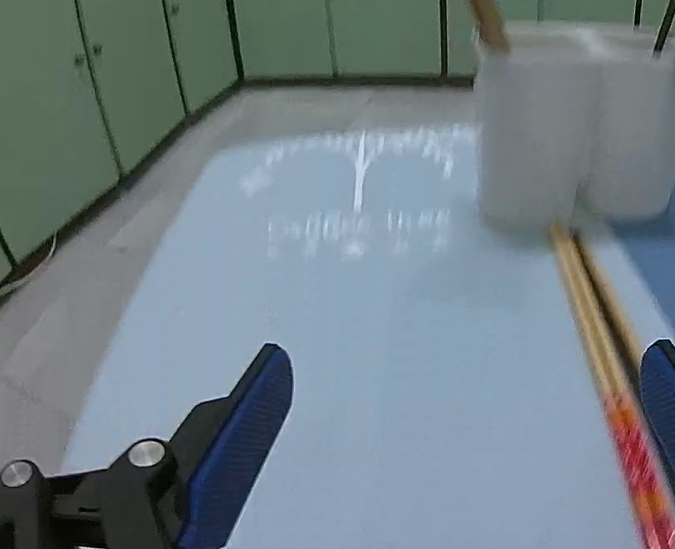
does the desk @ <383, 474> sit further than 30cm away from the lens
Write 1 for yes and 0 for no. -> 0
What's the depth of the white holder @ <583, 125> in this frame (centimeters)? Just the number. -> 27.5
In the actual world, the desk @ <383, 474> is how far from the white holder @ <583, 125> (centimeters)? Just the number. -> 23.0
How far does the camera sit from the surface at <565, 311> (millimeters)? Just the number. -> 262
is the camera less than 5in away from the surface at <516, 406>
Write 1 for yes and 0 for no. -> 0
